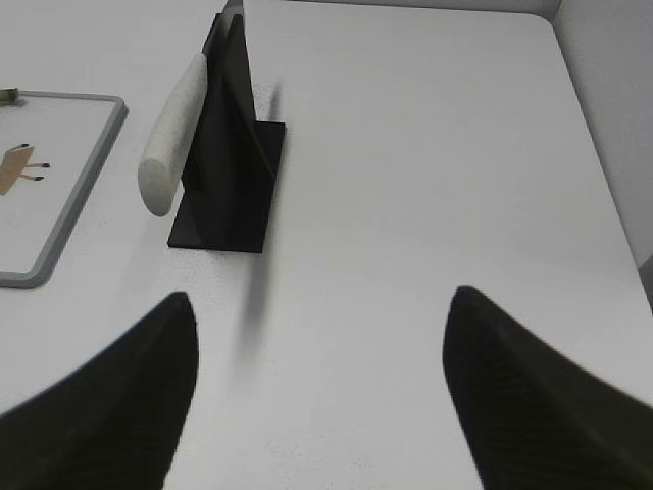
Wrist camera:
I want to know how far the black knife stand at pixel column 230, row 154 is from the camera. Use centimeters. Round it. 40 centimeters
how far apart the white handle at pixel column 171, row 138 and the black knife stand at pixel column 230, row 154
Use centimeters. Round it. 12 centimeters
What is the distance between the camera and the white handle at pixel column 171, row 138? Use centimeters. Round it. 28 centimeters
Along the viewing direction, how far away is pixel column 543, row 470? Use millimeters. 78 millimeters
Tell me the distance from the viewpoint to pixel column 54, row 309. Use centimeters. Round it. 38 centimeters
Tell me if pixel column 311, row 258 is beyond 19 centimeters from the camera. Yes
